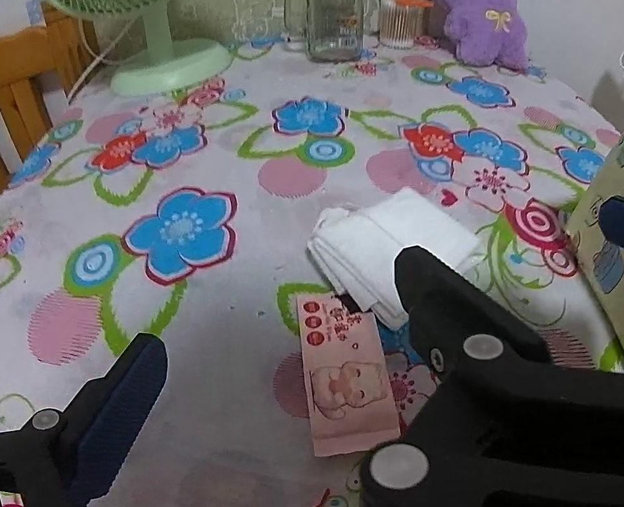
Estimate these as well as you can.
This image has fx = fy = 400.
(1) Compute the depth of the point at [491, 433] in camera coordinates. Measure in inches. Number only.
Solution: 2.1
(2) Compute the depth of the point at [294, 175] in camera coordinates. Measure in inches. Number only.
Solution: 12.0
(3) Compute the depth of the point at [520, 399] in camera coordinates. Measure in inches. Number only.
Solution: 2.0
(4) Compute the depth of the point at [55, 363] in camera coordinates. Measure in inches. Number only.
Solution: 7.5
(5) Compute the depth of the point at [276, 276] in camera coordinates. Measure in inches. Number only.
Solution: 9.3
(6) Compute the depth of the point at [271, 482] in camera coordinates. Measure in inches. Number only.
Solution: 6.1
